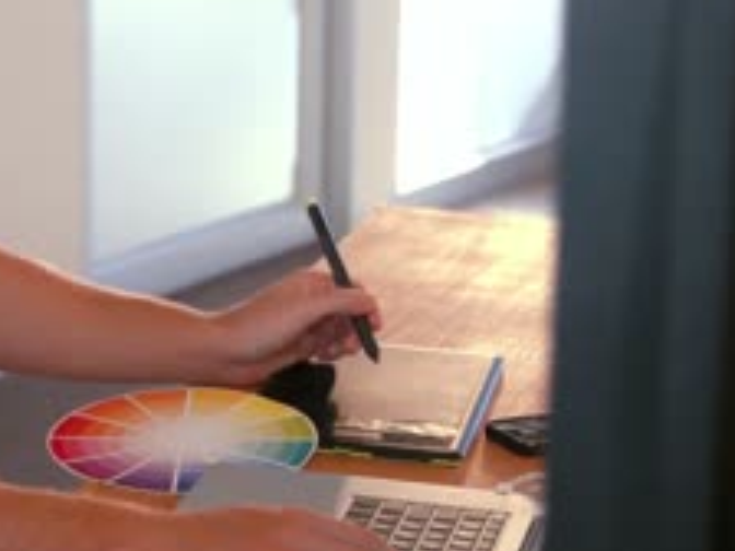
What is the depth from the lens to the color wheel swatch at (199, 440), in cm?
148.3
